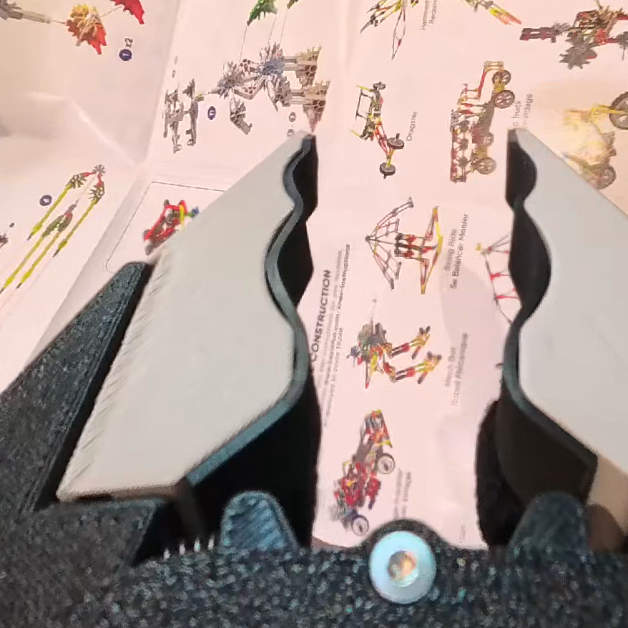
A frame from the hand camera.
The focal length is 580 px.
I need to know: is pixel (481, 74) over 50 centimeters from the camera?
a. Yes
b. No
b.
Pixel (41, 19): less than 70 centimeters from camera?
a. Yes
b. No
a.
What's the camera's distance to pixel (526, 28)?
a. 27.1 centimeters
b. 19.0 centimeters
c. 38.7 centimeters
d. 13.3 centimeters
b.
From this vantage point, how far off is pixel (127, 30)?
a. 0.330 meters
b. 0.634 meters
a.
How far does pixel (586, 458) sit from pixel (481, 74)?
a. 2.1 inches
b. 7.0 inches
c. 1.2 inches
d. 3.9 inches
b.
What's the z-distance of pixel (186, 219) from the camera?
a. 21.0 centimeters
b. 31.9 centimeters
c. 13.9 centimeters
b.
